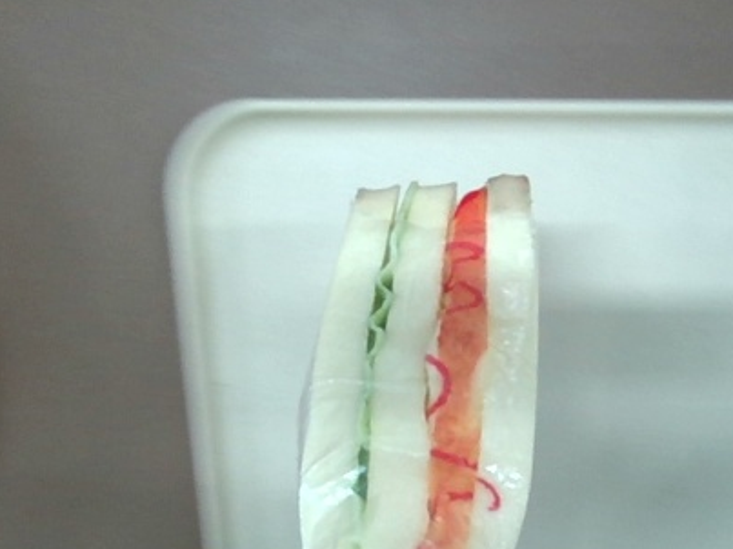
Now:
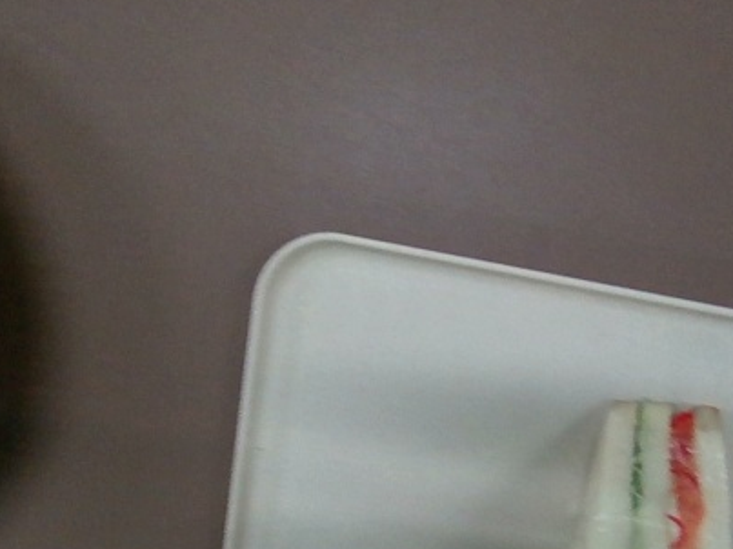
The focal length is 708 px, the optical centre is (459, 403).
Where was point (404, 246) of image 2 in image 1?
[335, 103]
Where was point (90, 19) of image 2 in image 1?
out of view
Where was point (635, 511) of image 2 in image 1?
moved
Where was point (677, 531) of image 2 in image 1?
moved
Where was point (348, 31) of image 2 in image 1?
out of view
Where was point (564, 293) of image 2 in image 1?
[541, 126]
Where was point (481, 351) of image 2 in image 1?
hidden
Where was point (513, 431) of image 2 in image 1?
hidden
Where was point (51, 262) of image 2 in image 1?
out of view
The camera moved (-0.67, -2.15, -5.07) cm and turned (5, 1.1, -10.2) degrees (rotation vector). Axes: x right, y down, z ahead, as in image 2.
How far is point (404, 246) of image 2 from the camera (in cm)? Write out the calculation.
Same point in image 1: (335, 103)
Lens distortion: small
With the camera's turn undone = (335, 103) rotated by (-5, -1.1, 10.2) degrees = (373, 155)
Parallax in y = 155 - 246 = -91 px
Pixels from centre = 155 - 403 = -248 px
Depth = (focal length * move down - pixels from centre * move ahead) / parallax = (708 * (-2.15) - (-248) * (-5.07)) / (-91) = (-1522.2 - 1257.36) / (-91) = -2779.56 / (-91) = 30.5 cm
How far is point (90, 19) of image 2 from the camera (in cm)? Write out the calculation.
Same point in image 1: out of view, so can't triangulate
Depth ~ 29.8 cm
